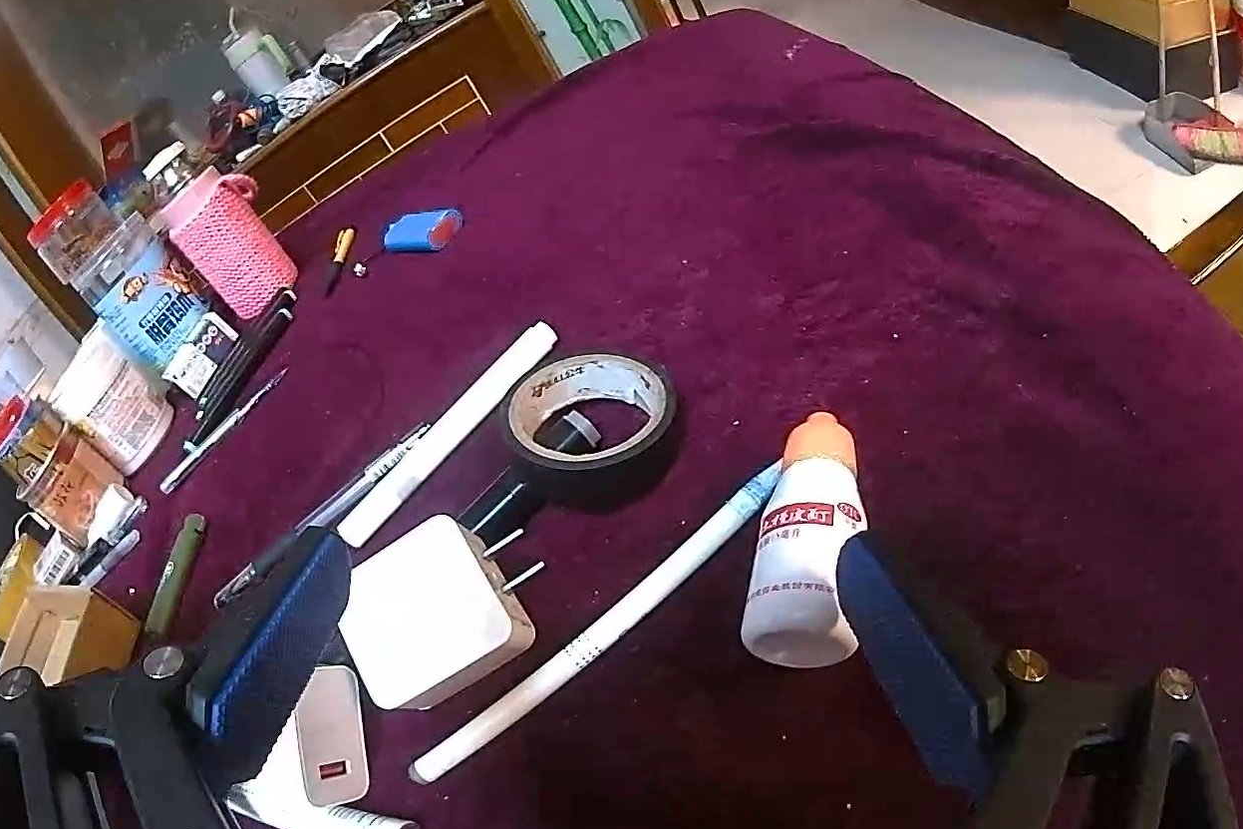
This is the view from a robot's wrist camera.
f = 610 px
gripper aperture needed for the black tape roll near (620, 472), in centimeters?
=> 5.6 centimeters.
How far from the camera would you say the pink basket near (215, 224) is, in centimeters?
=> 46.6 centimeters.
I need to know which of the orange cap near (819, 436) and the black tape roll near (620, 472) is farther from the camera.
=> The black tape roll.
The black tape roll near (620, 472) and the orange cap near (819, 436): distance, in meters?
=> 0.059 meters.
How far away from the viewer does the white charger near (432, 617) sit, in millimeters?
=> 159 millimeters.
